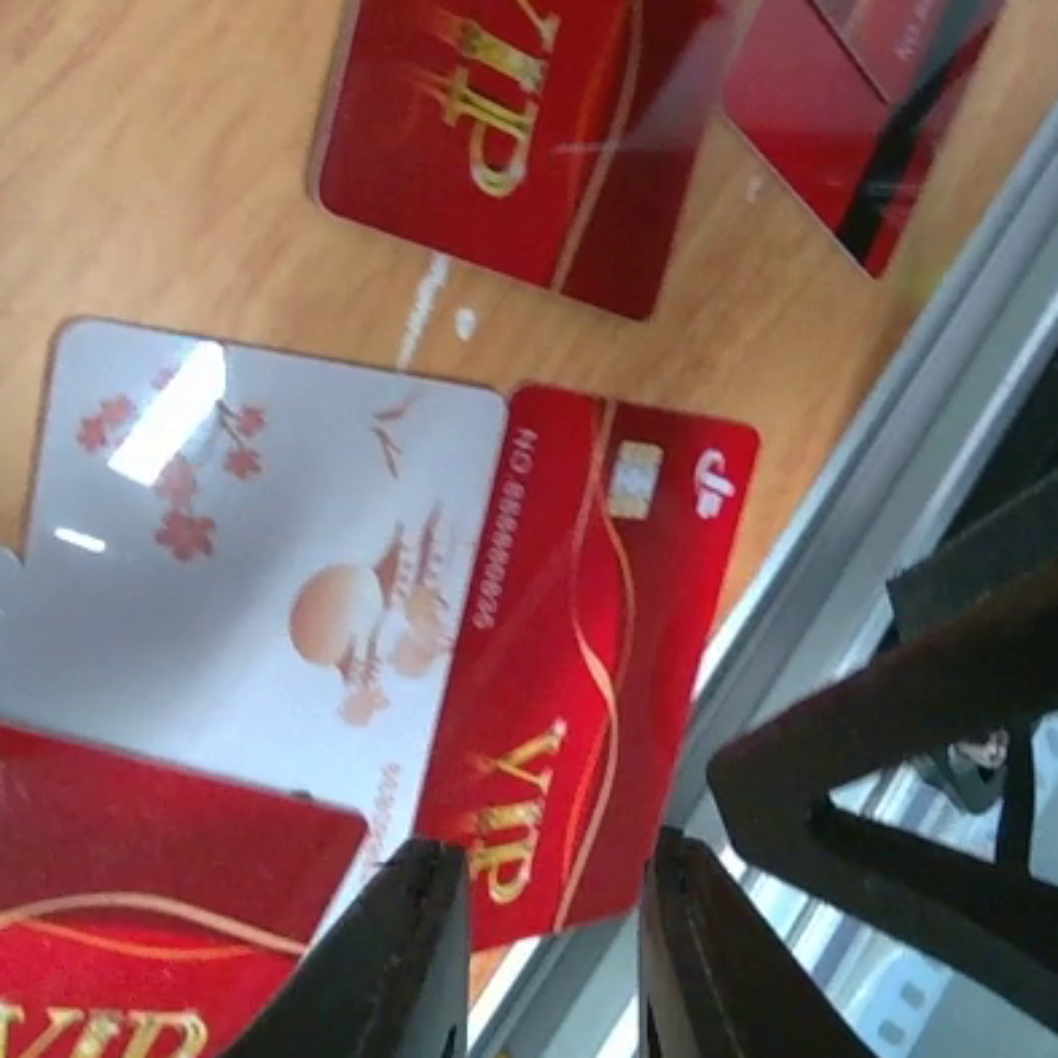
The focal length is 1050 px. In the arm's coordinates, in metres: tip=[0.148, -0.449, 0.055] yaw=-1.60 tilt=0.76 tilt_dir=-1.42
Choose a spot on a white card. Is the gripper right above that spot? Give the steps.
White card: at (237, 597)
Where the gripper would land: (311, 715)
Error right in the picture: about -0.009 m
Error up in the picture: about 0.018 m
Picture right, in the arm's axes = (cos(yaw), sin(yaw)) = (cos(-1.60), sin(-1.60)) = (-0.029, -1.000)
Picture up, in the arm's axes = (-sin(yaw), cos(yaw)) = (1.000, -0.029)
Move = error right * picture right + error up * picture up = -0.009 * (-0.029, -1.000) + 0.018 * (1.000, -0.029) = (0.018, 0.008) m
Target = tip + move = (0.148, -0.449) + (0.018, 0.008) = (0.166, -0.441) m
Length of the move = sqrt(0.018^2 + 0.008^2) = 0.01970 m
Lined up (within 0.02 m)? 0.01970 < 0.02, so yes
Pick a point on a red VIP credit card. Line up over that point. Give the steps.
Red VIP credit card: at (541, 33)
Where the gripper would land: (311, 715)
Error right in the picture: about 0.034 m
Error up in the picture: about 0.077 m
Picture right, in the arm's axes = (cos(yaw), sin(yaw)) = (cos(-1.60), sin(-1.60)) = (-0.029, -1.000)
Picture up, in the arm's axes = (-sin(yaw), cos(yaw)) = (1.000, -0.029)
Move = error right * picture right + error up * picture up = 0.034 * (-0.029, -1.000) + 0.077 * (1.000, -0.029) = (0.076, -0.036) m
Target = tip + move = (0.148, -0.449) + (0.076, -0.036) = (0.224, -0.485) m
Length of the move = sqrt(0.076^2 + (-0.036)^2) = 0.084 m
Lined up to begin with (within 0.02 m)? 0.084 >= 0.02, so no
